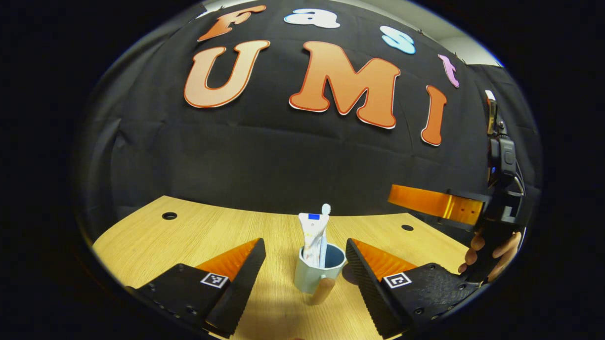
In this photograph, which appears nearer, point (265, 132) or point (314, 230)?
point (314, 230)

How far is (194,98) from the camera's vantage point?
16.07 inches

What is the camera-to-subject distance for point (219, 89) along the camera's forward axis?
410mm

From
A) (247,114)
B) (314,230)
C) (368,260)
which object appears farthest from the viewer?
(247,114)

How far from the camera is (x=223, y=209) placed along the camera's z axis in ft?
1.661

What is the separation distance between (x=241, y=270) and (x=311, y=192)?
456 millimetres

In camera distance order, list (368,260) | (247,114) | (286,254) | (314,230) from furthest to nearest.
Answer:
(247,114) → (286,254) → (314,230) → (368,260)

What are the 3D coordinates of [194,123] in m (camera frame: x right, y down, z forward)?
(-0.374, -0.187, 0.436)

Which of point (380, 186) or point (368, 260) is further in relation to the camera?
point (380, 186)

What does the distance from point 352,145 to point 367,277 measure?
47.4 centimetres

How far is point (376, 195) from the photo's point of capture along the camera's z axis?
559 millimetres

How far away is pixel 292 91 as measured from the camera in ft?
1.432

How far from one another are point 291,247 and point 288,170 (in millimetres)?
268

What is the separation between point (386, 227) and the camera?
19.98 inches

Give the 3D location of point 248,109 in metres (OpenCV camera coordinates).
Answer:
(-0.168, -0.216, 0.443)

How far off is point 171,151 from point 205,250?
17.48 inches

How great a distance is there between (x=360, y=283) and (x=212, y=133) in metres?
0.557

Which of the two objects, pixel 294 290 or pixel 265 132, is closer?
pixel 294 290

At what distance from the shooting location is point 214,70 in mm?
386

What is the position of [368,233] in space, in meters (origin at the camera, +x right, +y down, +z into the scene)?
(0.221, 0.242, 0.457)

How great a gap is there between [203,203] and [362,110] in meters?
0.694

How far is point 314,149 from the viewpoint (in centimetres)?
49.4

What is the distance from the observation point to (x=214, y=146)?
18.32 inches
